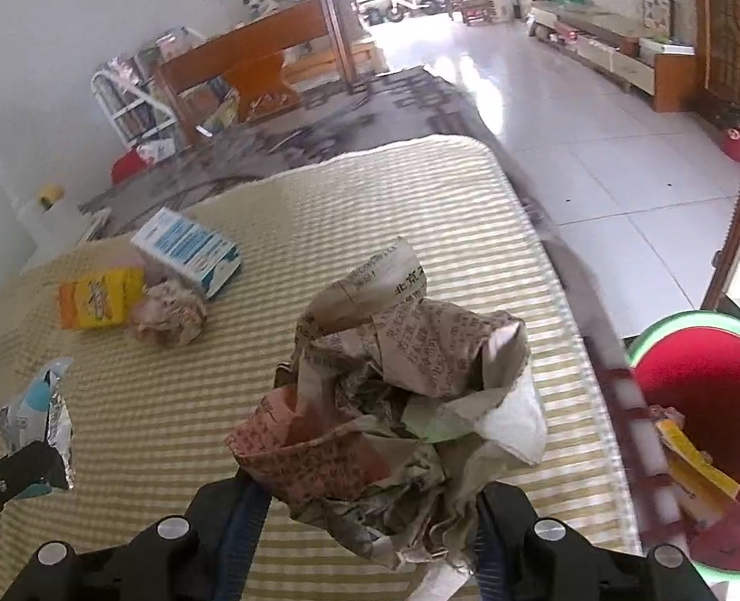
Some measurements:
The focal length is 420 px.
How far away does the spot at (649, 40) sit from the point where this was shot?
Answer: 1.788 m
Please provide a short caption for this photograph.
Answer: A gripper holds crumpled printed paper above a table scattered with small pieces of rubbish.
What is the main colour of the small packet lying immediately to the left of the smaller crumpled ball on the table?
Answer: Yellow and orange
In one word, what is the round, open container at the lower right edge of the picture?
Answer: Bin
